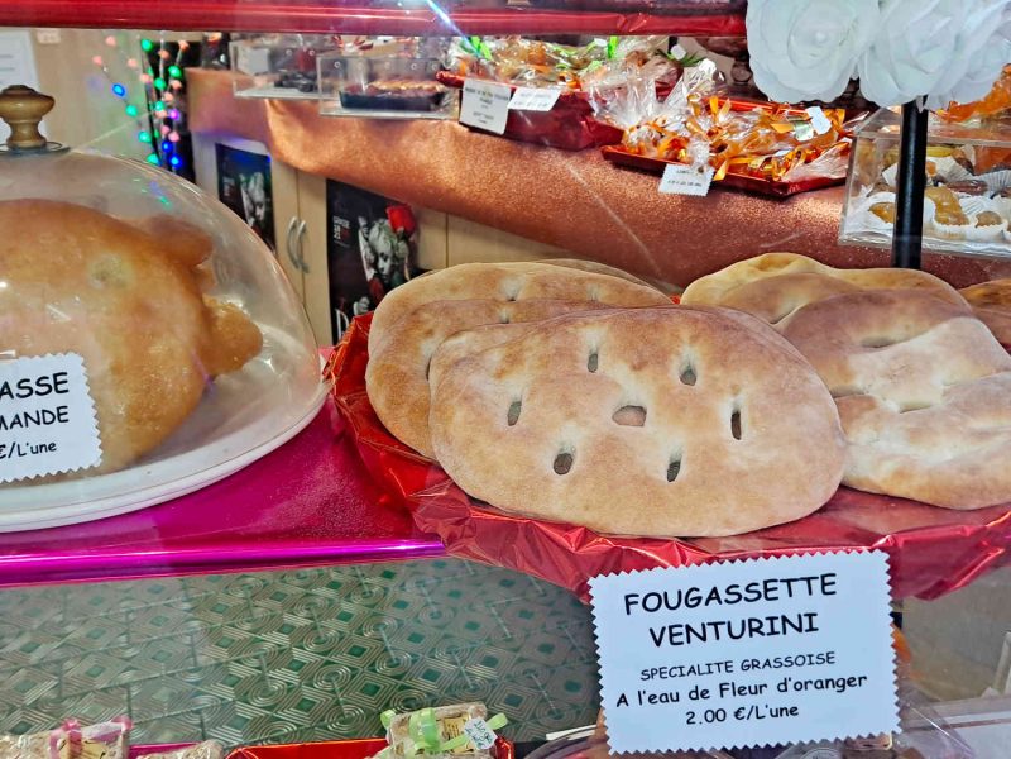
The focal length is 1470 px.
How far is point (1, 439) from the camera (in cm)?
76.3
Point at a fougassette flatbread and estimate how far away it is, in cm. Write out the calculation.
Location: (642, 425)
Endpoints: (434, 410), (843, 440)
Apparent size = √((843 − 434)² + (440 − 410)²) = 410 px
Actual size ≈ 21.0 cm
Distance from the camera = focal length × actual size ÷ apparent size = 1470 × 21.0 ÷ 410 = 75.3 cm
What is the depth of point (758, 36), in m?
0.789
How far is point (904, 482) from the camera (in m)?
0.747
